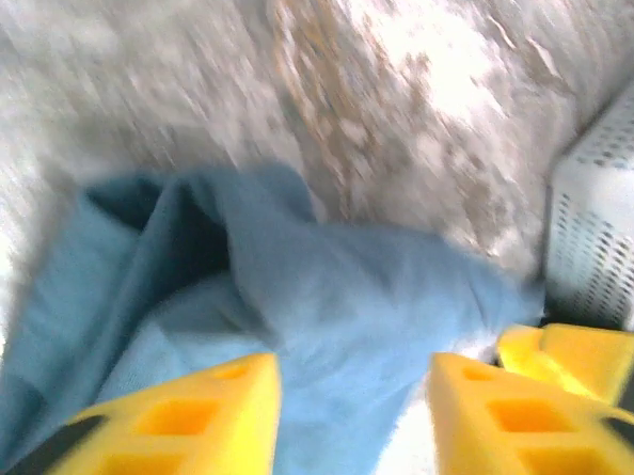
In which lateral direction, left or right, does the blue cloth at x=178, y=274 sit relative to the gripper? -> left
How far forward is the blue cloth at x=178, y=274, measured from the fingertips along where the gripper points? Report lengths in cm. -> 4.7 centimeters
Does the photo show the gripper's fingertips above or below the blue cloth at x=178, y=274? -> below
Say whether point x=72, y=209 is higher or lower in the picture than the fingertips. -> higher
